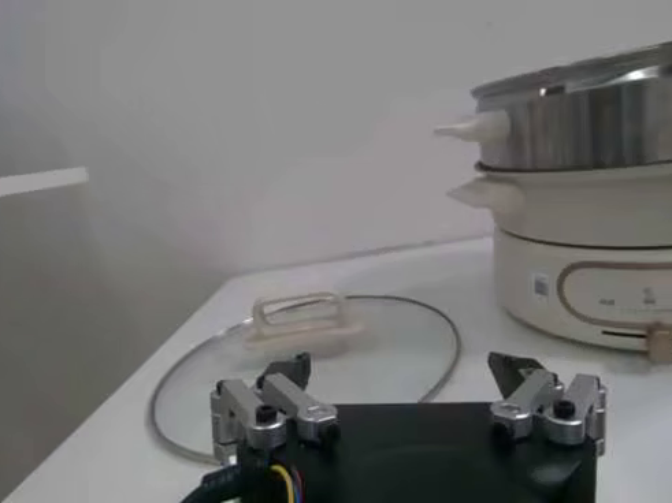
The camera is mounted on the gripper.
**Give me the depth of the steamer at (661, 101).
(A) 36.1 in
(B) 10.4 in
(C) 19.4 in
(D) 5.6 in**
B

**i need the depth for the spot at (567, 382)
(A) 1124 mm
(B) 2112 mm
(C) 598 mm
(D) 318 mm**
D

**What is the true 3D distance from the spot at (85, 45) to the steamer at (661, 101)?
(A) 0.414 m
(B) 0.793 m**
B

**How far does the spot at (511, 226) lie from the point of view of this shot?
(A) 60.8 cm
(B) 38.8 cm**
B

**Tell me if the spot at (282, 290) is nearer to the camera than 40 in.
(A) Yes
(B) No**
A

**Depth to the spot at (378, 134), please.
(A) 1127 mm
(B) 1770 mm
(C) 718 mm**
C

